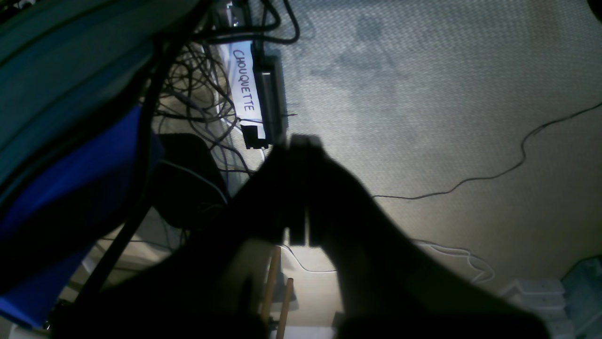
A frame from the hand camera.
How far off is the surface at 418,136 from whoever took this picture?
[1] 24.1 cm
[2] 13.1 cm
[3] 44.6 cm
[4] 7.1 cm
3
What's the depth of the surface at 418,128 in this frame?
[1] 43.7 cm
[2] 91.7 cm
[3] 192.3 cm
1
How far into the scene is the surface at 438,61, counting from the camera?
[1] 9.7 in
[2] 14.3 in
2
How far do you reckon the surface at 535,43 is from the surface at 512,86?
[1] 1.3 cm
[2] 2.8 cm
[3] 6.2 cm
3
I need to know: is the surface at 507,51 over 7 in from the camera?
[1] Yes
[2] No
1
